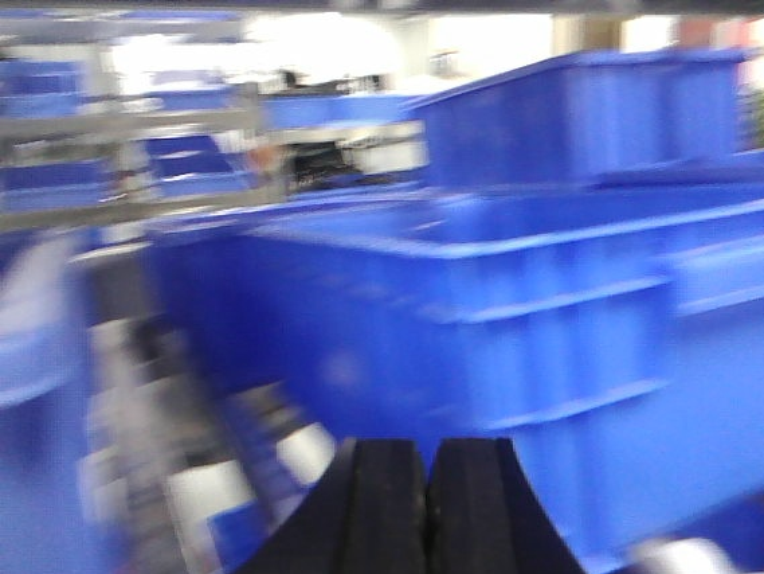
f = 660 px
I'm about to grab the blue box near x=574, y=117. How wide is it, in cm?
The blue box near x=574, y=117: about 15.0 cm.
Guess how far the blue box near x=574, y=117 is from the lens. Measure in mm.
Roughly 850 mm.
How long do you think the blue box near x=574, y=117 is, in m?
I'd guess 0.443 m.
